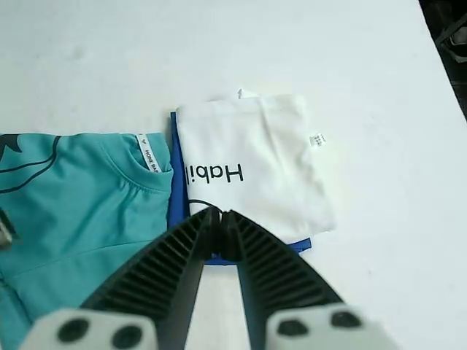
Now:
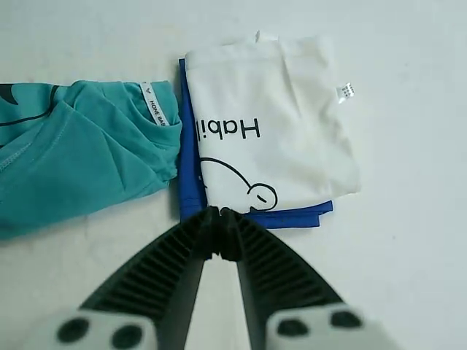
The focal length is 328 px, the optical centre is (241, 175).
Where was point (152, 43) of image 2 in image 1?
[146, 99]
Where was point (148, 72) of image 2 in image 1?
[142, 125]
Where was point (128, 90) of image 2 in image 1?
[126, 140]
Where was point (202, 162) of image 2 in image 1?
[190, 204]
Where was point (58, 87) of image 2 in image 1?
[60, 138]
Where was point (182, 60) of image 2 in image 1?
[173, 113]
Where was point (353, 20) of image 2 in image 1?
[323, 79]
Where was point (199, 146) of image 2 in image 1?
[188, 189]
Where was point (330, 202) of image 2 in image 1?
[308, 239]
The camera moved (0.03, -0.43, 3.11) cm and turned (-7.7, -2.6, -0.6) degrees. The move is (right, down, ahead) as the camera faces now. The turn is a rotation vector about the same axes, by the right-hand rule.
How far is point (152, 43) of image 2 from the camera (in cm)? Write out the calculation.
Match in image 1: (146, 99)
Lens distortion: small
Corrected for the turn = (146, 99) rotated by (7.7, 2.6, 0.6) degrees = (159, 51)
Shift in y = 51 − 43 = 8 px, too small to triangulate
Depth ≈ 33.8 cm
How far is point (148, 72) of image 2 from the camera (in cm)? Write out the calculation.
Match in image 1: (142, 125)
Lens distortion: small
Corrected for the turn = (142, 125) rotated by (7.7, 2.6, 0.6) degrees = (156, 79)
Shift in x = 156 − 148 = 8 px, too small to triangulate
Depth ≈ 33.1 cm
